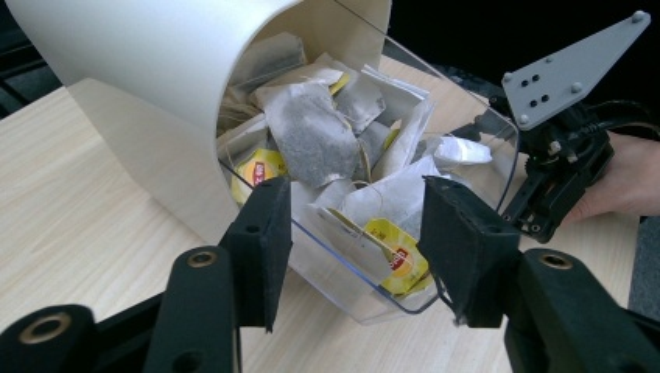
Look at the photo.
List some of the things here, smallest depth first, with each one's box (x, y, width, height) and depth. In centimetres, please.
1. yellow tea tag: [364, 218, 66, 77], 15.0 cm
2. tea bag: [339, 157, 102, 82], 15.5 cm
3. tea bag: [255, 82, 103, 106], 16.8 cm
4. tea bag: [372, 99, 62, 81], 17.2 cm
5. yellow tea tag: [232, 148, 54, 56], 17.6 cm
6. tea bag: [361, 65, 69, 61], 20.1 cm
7. tea bag: [314, 53, 72, 82], 20.9 cm
8. tea bag: [227, 33, 80, 70], 21.2 cm

